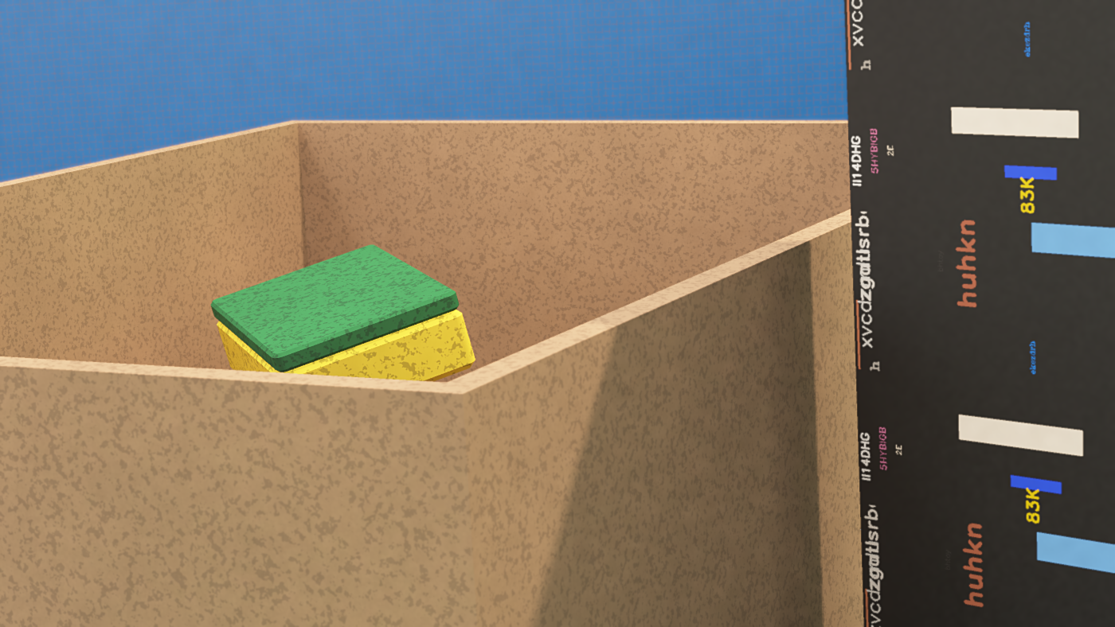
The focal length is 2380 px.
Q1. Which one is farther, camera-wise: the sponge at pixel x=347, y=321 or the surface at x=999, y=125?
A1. the sponge at pixel x=347, y=321

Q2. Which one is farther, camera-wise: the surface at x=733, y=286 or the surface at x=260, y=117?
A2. the surface at x=260, y=117

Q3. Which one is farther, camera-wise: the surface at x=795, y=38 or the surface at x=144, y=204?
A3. the surface at x=795, y=38

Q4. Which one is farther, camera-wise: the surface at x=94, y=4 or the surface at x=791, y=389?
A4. the surface at x=94, y=4

